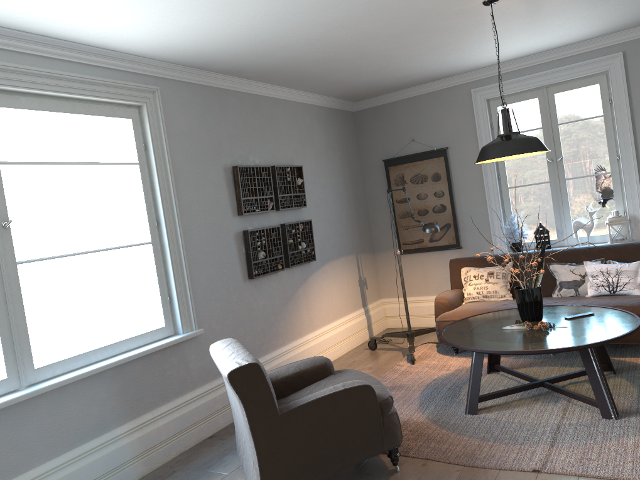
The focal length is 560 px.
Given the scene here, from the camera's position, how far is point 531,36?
15.9 ft

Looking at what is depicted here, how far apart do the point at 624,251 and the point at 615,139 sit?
121 cm

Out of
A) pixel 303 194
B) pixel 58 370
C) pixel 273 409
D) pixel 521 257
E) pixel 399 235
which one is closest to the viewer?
pixel 273 409

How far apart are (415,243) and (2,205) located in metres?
4.47

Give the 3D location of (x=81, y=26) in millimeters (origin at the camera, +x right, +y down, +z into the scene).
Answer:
(-1365, -1220, 3176)

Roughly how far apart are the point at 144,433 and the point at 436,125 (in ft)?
14.4

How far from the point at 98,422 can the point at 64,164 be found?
5.17 feet

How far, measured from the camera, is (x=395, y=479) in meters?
3.02

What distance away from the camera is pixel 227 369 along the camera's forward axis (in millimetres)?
2798

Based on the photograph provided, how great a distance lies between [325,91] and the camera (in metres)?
5.78

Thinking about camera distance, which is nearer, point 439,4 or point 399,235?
point 439,4

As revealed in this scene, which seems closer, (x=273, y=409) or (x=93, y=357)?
(x=273, y=409)

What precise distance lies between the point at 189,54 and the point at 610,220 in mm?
4080

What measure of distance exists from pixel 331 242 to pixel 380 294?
1240 mm

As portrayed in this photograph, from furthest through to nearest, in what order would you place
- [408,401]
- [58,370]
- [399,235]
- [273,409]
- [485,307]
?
[399,235] → [485,307] → [408,401] → [58,370] → [273,409]

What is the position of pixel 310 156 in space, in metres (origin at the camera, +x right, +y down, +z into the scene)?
(-0.10, -0.87, 5.77)

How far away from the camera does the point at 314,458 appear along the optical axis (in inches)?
113

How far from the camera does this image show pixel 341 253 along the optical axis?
6.11 m

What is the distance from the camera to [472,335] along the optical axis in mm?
3859

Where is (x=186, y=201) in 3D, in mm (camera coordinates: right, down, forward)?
(-1001, -286, 4184)

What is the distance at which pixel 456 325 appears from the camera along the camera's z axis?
4.25m

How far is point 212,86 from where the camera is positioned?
180 inches
